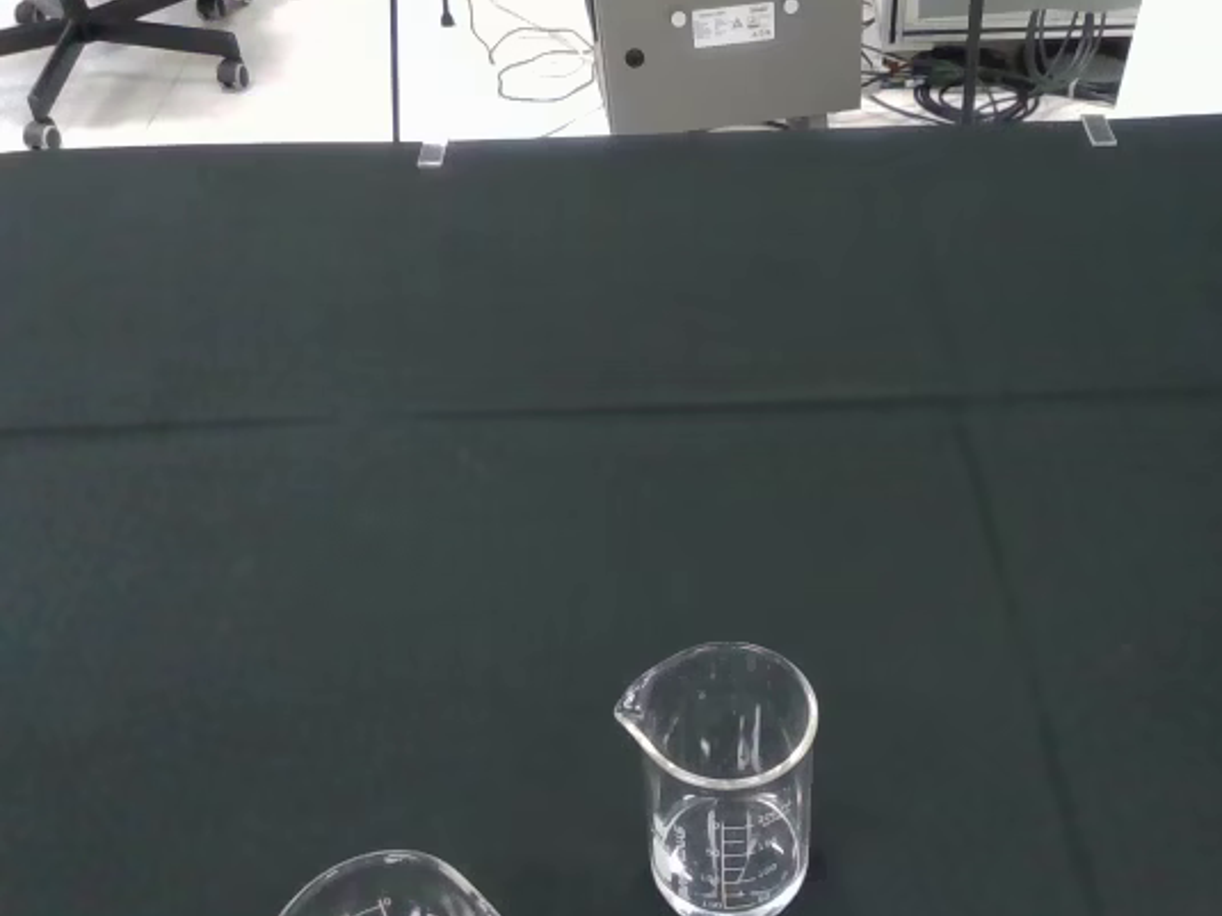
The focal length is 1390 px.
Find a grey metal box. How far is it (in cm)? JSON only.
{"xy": [725, 17], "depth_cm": 211.6}
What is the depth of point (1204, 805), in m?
0.59
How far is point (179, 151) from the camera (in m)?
1.04
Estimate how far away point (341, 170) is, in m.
1.02
